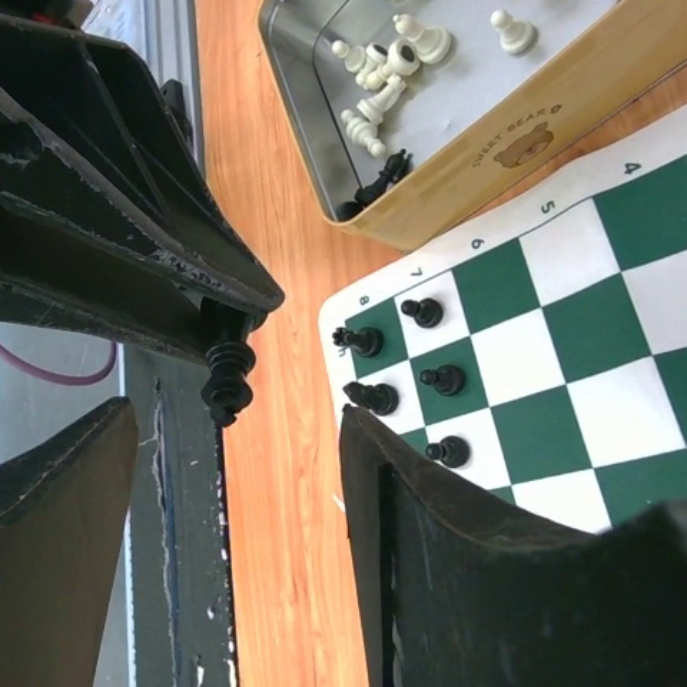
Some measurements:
TCP to the black pawn at (445,378) along tool axis (cm) = 10
range to the white pawn at (428,36) from gripper tips (cm) = 28
required lateral move for the black pawn at (445,378) = right
